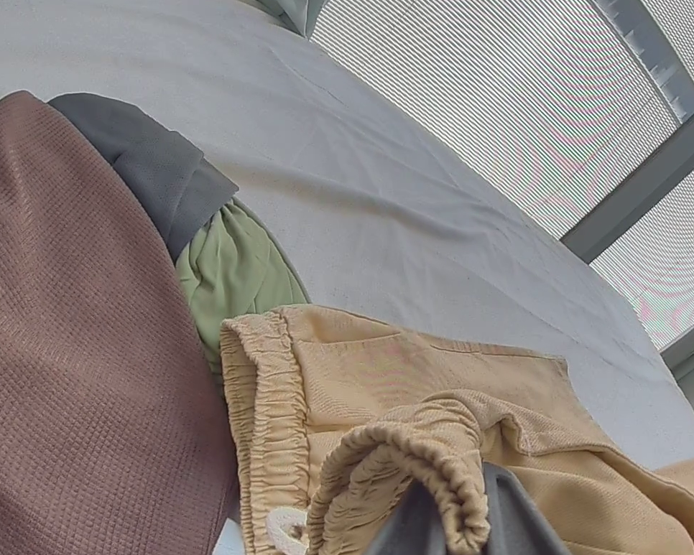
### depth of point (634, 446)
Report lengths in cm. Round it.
Approximately 44 cm.

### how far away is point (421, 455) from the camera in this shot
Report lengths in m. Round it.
Approximately 0.07 m.

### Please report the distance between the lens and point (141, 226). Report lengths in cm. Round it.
Approximately 20 cm.

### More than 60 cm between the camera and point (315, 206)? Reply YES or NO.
NO.

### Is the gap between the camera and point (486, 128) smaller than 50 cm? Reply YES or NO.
NO.

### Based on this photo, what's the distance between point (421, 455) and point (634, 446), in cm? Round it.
Approximately 61 cm.

